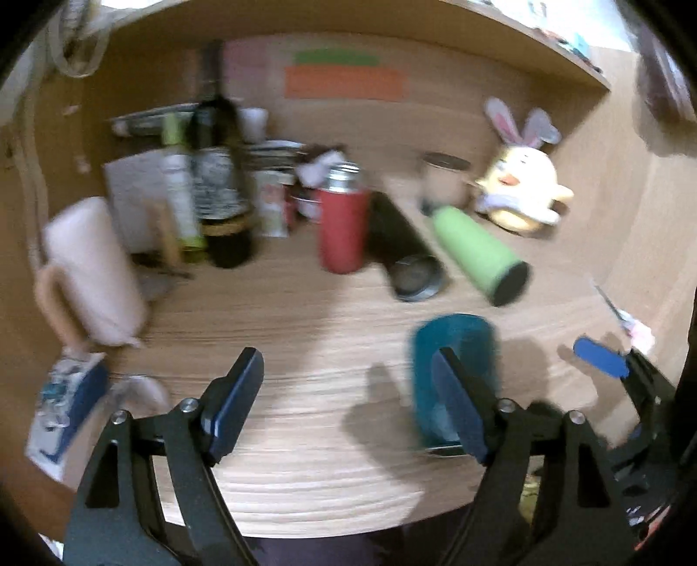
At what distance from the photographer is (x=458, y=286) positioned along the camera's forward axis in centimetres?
32.2

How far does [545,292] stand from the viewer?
1.033ft

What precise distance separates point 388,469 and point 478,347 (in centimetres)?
10.6

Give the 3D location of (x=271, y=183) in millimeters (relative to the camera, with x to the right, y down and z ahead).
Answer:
(-110, -140, 350)

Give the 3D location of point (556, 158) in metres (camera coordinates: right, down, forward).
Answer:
(0.431, -0.256, 0.382)

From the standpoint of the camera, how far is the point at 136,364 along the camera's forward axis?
20.0 centimetres

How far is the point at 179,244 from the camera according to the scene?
0.32m

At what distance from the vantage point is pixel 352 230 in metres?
0.29

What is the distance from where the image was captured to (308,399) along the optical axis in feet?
0.65

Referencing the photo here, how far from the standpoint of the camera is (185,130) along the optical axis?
8.82 inches

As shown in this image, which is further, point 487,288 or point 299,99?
point 299,99

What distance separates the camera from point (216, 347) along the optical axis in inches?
9.16

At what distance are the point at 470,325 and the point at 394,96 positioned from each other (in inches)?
16.84

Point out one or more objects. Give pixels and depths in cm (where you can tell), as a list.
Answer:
- green bottle (482, 255): 28.8 cm
- pink mug (94, 272)
- teal cup (475, 355): 15.3 cm
- upright red flask (342, 224): 28.9 cm
- black bottle (403, 257): 26.9 cm
- yellow plush chick (521, 183): 38.6 cm

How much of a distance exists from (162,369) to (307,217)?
1.116ft

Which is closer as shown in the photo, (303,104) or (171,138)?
(171,138)

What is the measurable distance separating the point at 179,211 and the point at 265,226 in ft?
0.45

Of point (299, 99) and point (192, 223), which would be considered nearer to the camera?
point (192, 223)
